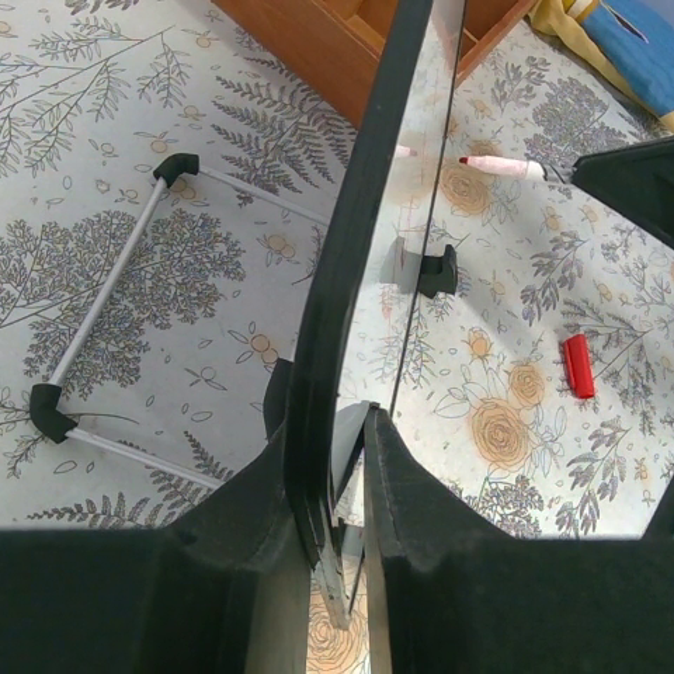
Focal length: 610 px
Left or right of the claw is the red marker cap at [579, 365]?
right
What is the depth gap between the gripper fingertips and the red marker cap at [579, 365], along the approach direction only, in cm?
15.2 centimetres
